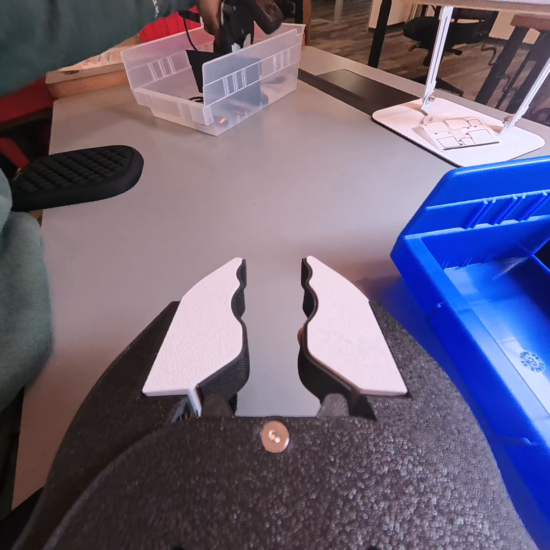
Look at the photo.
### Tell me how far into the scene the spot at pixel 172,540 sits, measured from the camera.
37 mm

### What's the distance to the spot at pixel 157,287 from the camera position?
235 mm

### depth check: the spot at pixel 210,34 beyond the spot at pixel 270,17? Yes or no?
yes

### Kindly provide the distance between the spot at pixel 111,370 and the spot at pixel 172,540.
45 mm

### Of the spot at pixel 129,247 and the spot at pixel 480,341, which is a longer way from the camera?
the spot at pixel 129,247

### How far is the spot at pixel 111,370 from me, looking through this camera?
67 mm

